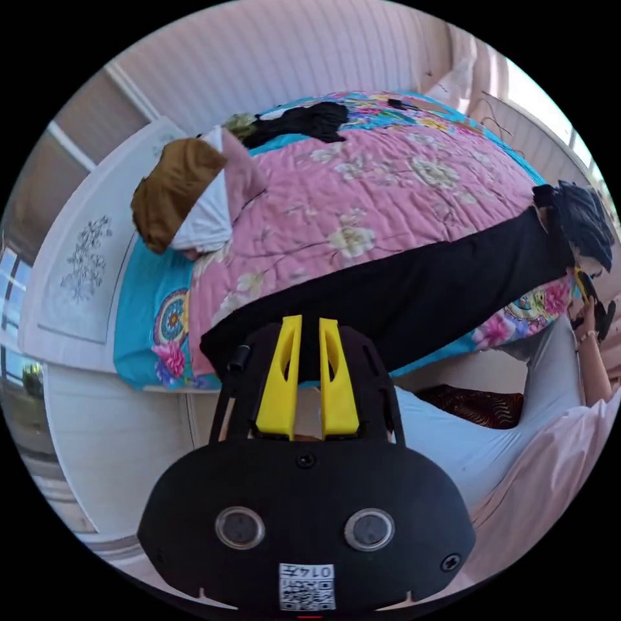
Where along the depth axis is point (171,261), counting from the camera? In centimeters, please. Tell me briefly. 54.4 cm.
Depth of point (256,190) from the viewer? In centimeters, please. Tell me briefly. I'd estimate 49.4 cm.
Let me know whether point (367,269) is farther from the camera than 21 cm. yes
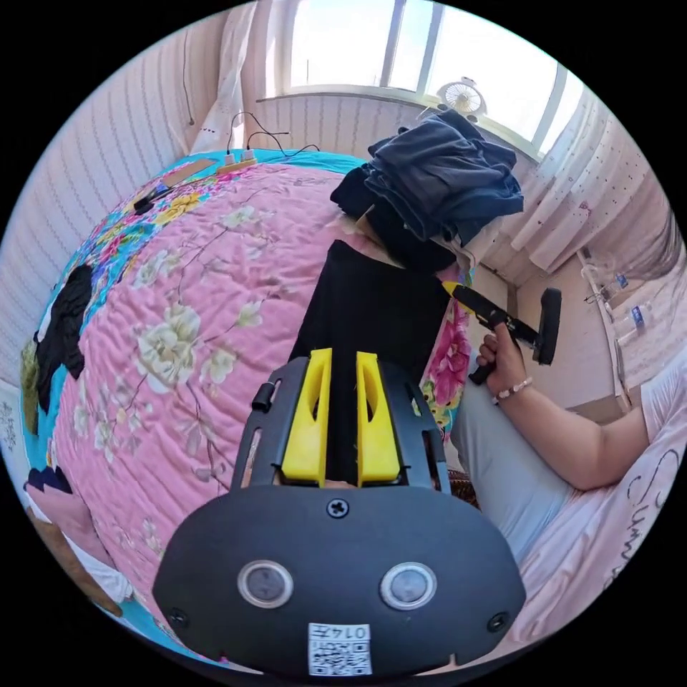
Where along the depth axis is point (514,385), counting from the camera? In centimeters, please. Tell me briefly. 27.0 cm.
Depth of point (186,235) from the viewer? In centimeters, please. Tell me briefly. I'd estimate 41.6 cm.
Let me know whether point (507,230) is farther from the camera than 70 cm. yes
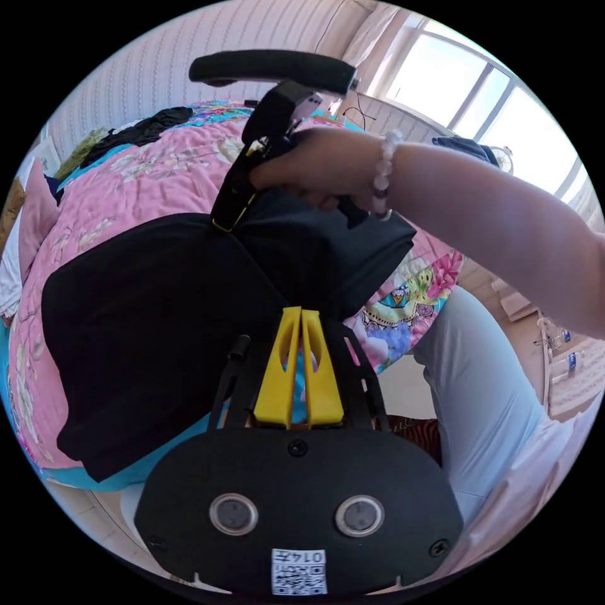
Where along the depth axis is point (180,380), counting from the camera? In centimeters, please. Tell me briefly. 12.5 cm.
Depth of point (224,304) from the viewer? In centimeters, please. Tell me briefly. I'd estimate 16.0 cm.
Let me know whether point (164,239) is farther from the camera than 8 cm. yes
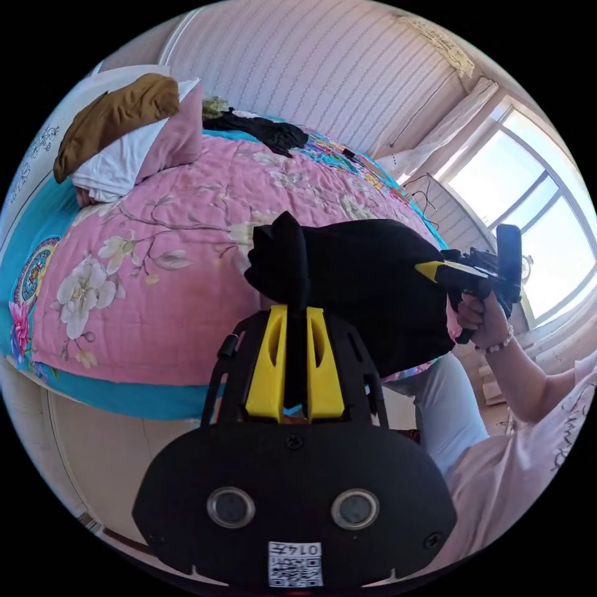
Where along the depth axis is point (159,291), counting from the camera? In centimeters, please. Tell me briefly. 19.9 cm.
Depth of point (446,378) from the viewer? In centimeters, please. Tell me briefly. I'd estimate 41.4 cm.
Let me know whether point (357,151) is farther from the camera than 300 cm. no
